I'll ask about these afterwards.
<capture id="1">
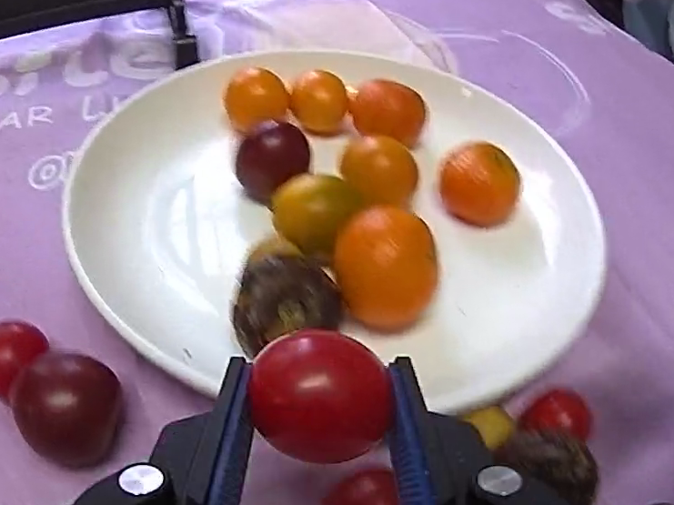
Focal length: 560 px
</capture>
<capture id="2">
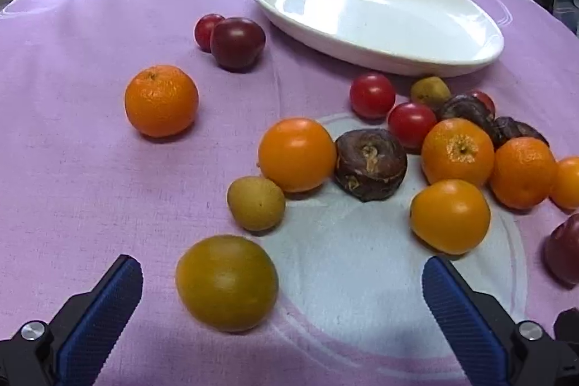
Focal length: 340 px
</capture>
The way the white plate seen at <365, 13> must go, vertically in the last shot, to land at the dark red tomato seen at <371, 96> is down.
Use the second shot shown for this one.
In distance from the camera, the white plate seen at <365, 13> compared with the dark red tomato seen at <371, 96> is farther.
